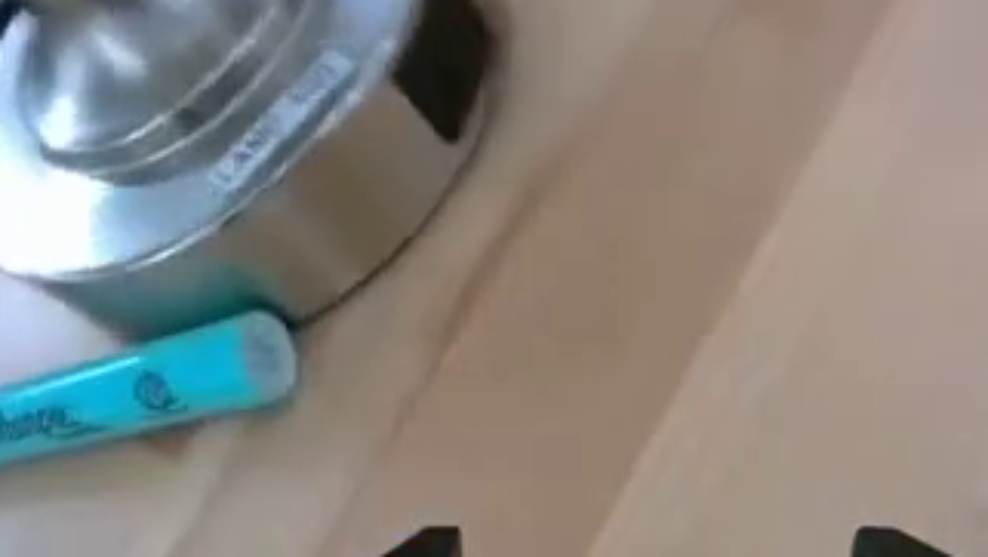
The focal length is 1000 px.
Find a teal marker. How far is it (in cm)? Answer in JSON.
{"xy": [213, 370], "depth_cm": 19.1}
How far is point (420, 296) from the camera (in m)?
0.194
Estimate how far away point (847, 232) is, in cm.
16.3
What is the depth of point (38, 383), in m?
0.209
